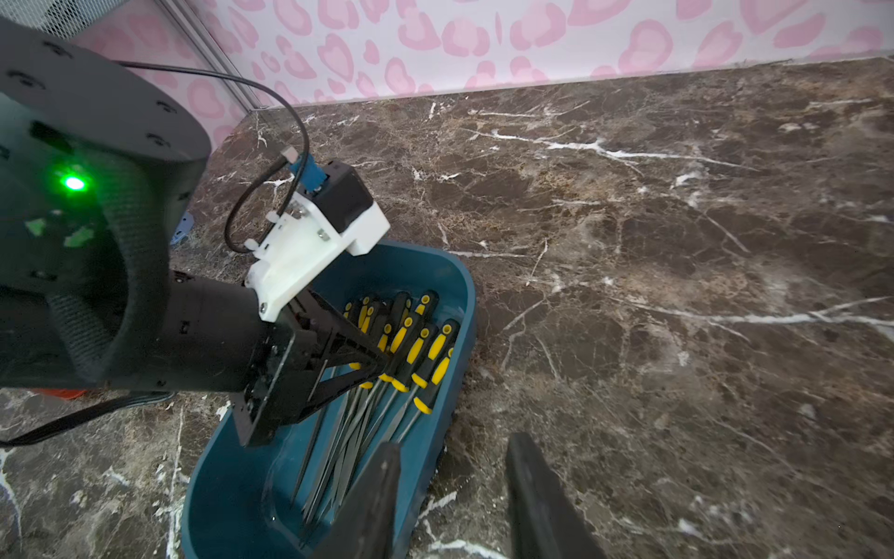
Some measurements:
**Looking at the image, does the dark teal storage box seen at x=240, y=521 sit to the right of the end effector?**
No

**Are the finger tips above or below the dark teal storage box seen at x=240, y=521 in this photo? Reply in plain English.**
In the photo, the finger tips are above the dark teal storage box seen at x=240, y=521.

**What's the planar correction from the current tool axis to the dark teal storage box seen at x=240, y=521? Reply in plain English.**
To line the gripper up with the dark teal storage box seen at x=240, y=521 in its own frame, it should move 0.154 m left and 0.167 m down.

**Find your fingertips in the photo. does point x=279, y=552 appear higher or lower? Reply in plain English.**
In the photo, point x=279, y=552 appears lower than the fingertips.

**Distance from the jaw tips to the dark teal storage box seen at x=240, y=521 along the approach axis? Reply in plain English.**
The along-axis distance from the fingertips to the dark teal storage box seen at x=240, y=521 works out to 0.070 m.

